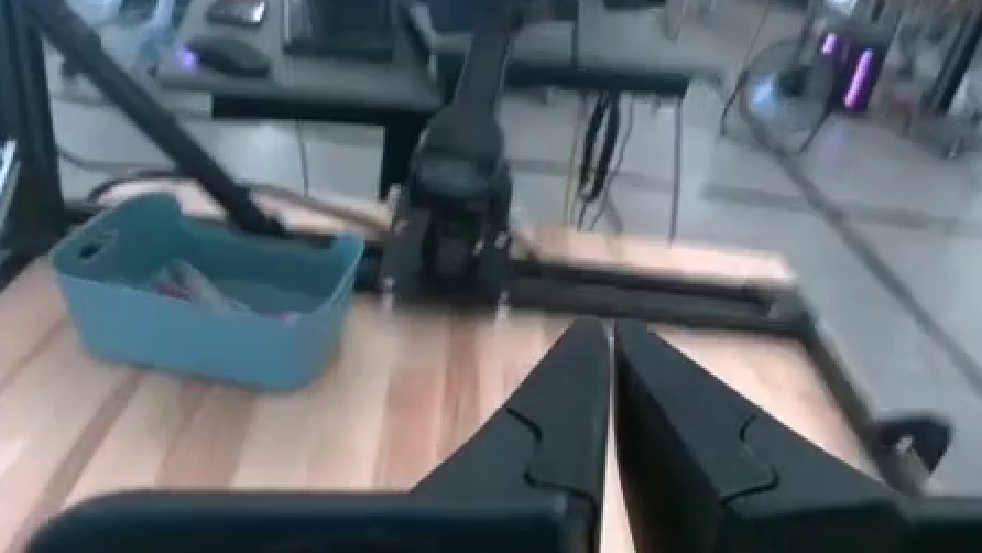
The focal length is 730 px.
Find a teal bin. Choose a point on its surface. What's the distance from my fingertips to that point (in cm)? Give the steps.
Where the fingertips would meet: at (617, 350), depth ≈ 10.9 cm
Teal bin: at (260, 342), depth ≈ 51.7 cm
Ahead = object depth - fingertip depth = 51.7 - 10.9 = 40.8 cm
Right of the fingertips ≈ -21.5 cm
Down from the fingertips ≈ 6.4 cm
Distance = √(ahead² + right² + down²) = √(40.8² + (-21.5)² + 6.4²) = 46.6 cm
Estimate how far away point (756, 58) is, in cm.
407.9
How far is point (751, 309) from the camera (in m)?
0.753
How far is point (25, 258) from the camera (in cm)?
60.8
